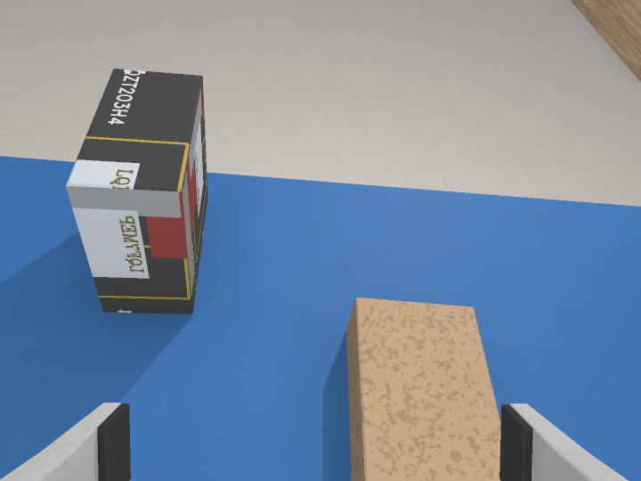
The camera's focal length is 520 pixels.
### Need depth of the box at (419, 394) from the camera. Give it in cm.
Around 22.4 centimetres.

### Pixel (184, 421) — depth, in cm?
Around 23.4 centimetres.

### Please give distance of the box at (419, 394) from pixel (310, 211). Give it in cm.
Around 15.0 centimetres.

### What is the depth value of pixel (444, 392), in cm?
Around 22.6 centimetres.

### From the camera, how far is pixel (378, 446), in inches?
Around 8.1 inches.

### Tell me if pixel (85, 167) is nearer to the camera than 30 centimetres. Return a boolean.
True

